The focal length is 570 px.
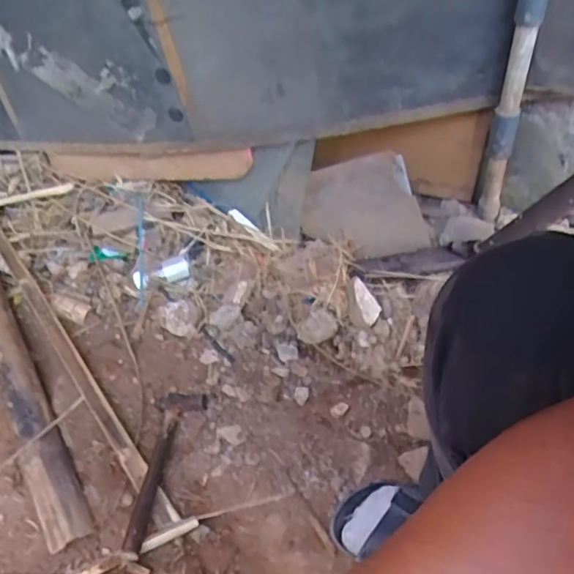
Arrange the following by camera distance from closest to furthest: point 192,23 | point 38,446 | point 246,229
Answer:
1. point 38,446
2. point 192,23
3. point 246,229

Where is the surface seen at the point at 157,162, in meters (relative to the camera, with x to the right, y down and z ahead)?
(-0.236, -0.226, 1.037)

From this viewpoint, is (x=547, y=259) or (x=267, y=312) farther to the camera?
(x=267, y=312)

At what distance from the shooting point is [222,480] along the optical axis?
0.759 m

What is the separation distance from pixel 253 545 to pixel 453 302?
477 millimetres

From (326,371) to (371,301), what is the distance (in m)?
0.127

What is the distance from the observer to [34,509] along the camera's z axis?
75.4cm

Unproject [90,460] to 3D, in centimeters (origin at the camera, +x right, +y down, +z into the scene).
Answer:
(-27.5, 24.3, 79.5)

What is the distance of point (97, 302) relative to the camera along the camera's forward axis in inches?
37.87

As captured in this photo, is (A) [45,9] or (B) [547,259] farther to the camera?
(A) [45,9]

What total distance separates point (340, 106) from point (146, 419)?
54.0 cm

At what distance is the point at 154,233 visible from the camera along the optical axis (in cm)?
100.2

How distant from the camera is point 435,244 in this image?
3.154 feet

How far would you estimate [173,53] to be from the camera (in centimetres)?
86.2

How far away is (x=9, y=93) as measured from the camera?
109.0 cm

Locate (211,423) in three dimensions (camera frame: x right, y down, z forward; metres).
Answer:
(-0.107, 0.196, 0.815)

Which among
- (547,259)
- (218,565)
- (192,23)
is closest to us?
(547,259)

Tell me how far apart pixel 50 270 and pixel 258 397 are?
451 millimetres

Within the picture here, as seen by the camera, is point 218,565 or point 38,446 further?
point 38,446

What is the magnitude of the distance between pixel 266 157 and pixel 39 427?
53.1 centimetres

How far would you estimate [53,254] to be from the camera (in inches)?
39.57

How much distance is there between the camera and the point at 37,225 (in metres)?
1.054

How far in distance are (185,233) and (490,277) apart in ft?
2.259
